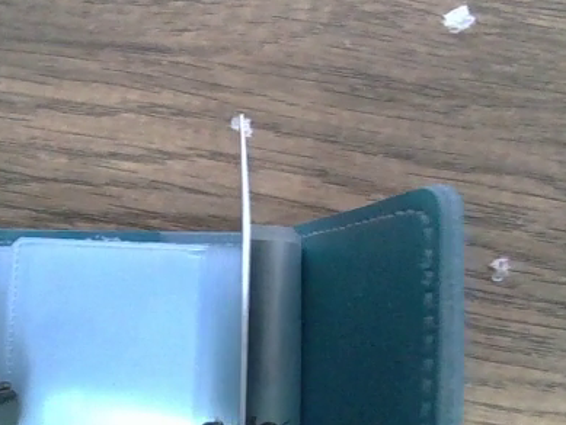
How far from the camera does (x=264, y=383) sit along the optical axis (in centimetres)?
11.8

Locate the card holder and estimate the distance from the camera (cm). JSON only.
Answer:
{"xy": [376, 384], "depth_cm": 9.6}

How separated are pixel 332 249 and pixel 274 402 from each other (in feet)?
0.115

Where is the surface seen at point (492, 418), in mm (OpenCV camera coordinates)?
(52, 52, 144)

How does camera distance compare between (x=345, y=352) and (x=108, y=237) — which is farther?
(x=108, y=237)

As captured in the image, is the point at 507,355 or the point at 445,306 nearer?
the point at 445,306

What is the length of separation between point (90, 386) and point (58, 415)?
0.011m

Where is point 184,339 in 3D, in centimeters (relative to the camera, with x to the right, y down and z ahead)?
(-2.4, 3.0, 13.2)

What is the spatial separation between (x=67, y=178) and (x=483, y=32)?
0.386ft

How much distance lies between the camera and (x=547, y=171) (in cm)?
15.2

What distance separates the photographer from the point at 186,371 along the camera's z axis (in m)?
0.131

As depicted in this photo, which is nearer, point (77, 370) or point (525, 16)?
point (77, 370)

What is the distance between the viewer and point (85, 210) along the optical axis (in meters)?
0.151

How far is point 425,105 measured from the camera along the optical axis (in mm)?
155

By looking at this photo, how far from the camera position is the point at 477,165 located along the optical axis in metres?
0.152

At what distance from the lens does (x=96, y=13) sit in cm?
15.9

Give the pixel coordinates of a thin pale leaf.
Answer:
[246,268]

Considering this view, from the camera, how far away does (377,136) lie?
15.4 cm

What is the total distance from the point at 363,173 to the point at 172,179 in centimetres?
5.1
